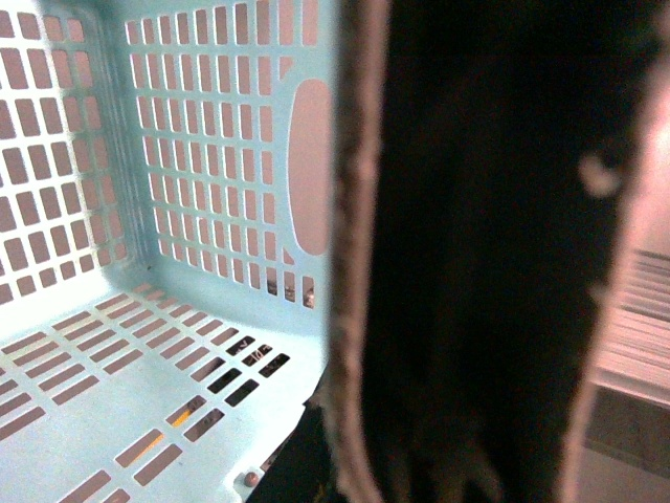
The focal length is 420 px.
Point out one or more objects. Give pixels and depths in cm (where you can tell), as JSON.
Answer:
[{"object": "basket", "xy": [210, 156], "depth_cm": 27.3}, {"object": "dark bar", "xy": [481, 240]}]

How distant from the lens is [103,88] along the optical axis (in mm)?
275

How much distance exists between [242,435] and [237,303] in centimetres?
9.8

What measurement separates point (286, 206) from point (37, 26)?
180mm

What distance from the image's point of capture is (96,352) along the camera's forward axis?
0.873 feet

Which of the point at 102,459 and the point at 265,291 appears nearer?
the point at 102,459

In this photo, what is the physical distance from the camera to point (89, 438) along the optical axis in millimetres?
212

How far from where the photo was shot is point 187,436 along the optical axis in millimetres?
217

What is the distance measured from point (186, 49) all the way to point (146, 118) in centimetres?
6.0

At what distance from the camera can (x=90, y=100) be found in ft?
0.893

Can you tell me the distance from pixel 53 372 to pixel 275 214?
166mm

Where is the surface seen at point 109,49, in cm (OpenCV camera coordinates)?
(-14.5, -13.3, 26.6)

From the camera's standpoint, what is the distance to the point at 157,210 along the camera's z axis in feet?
1.042

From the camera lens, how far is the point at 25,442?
8.27 inches

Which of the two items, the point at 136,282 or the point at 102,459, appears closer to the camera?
the point at 102,459

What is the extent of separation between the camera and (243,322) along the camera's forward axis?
289mm

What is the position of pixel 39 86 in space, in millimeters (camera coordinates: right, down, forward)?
(-177, -103, 249)
